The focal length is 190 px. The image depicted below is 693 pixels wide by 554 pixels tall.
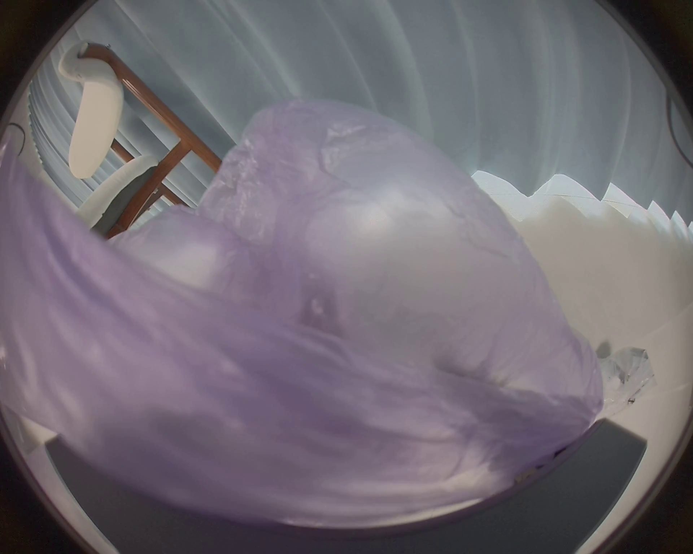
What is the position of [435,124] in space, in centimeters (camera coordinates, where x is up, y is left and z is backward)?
(25.9, -15.2, -24.2)

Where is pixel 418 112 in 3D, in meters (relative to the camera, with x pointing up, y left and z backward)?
(0.264, -0.115, -0.227)

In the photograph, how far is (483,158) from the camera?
1.044 ft

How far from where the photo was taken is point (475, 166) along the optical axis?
0.345 metres

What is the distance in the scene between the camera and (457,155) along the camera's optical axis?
30.6 cm

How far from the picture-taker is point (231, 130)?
0.306m

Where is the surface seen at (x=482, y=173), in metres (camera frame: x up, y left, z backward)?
(0.249, -0.327, -0.350)

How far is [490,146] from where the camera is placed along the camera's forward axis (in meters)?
0.282

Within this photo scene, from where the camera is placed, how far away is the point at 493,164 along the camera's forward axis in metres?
0.307

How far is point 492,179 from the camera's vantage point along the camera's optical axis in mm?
336

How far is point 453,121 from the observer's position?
24.9cm

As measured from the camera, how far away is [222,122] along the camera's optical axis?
286 millimetres
